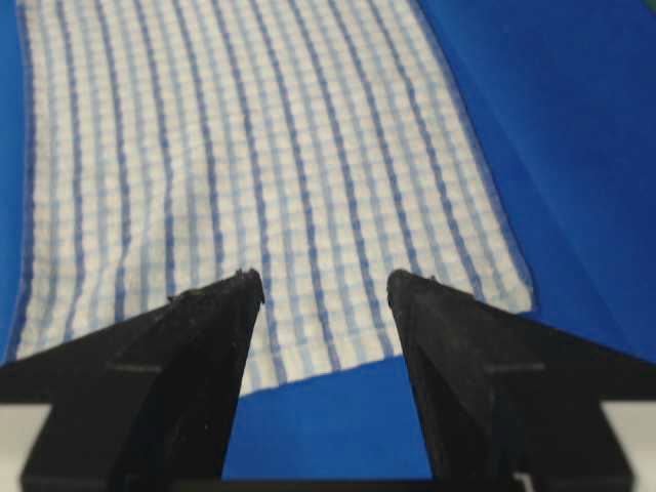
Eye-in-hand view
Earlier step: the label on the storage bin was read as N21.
Question: Need the closer of the spot at [260, 345] and the spot at [28, 156] to the camera.
Answer: The spot at [260, 345]

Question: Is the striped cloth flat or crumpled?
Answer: Flat

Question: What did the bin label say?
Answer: N21

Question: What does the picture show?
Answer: Two black gripper fingers are above a white and blue striped cloth spread out on a blue surface.

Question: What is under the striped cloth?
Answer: A blue surface

Question: What is the Euclidean distance between the towel at pixel [247, 165] and the spot at [425, 55]? Roughly is fine.
Answer: 15 cm

